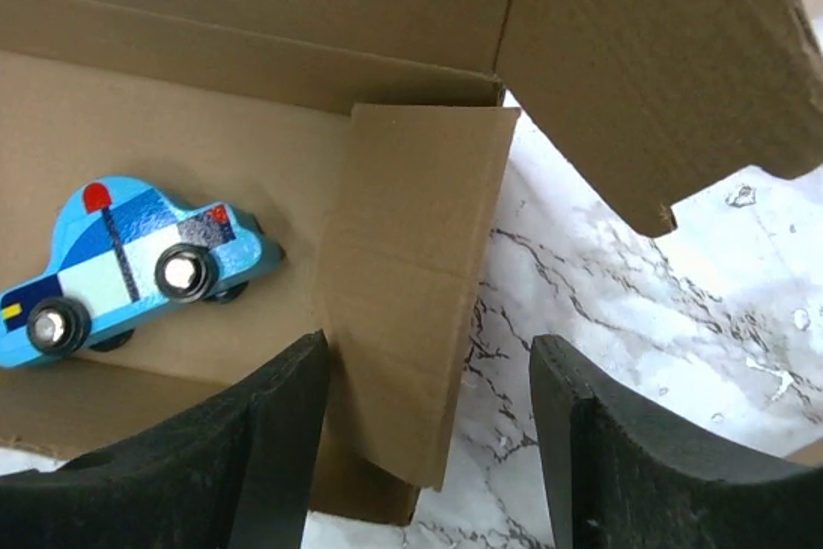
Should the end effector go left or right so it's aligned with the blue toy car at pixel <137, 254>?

The blue toy car at pixel <137, 254> lies to the gripper's left.

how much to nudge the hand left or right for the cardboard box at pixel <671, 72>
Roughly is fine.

To be in line with the cardboard box at pixel <671, 72>, the fingertips should slide 38 millimetres to the right.

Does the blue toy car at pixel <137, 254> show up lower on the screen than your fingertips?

No.

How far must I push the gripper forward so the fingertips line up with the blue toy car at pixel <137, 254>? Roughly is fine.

In the pointing direction, the distance still to close between the jaws and the blue toy car at pixel <137, 254> is 27 millimetres.

